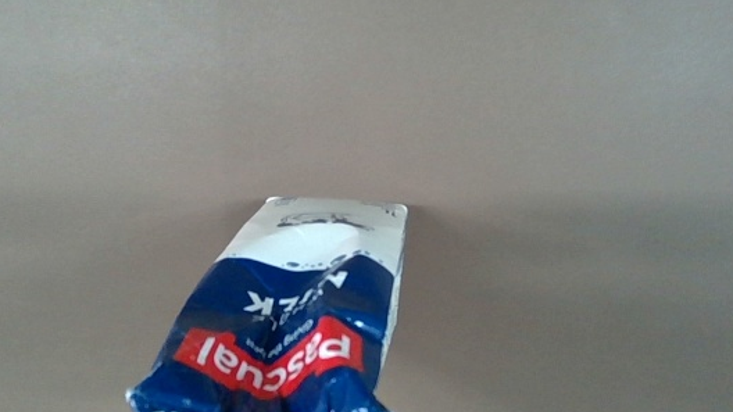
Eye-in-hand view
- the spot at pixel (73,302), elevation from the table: 0.0 inches
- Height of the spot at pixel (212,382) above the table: 8.2 inches
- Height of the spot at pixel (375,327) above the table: 7.3 inches
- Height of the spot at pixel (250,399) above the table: 8.2 inches
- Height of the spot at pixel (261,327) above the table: 7.2 inches
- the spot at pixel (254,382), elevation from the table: 7.9 inches
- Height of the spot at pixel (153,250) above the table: 0.0 inches
